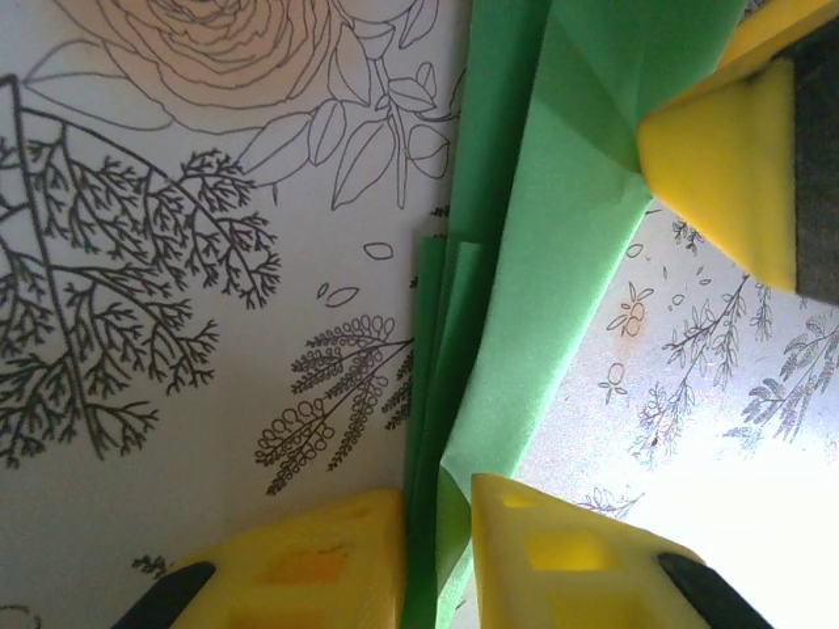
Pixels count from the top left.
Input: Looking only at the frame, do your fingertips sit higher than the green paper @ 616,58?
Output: No.
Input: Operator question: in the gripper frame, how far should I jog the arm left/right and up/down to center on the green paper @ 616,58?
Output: Right by 3.6 cm, up by 7.4 cm.
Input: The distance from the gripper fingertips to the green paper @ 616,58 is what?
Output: 9.3 cm.
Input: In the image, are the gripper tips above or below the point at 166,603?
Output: Above.
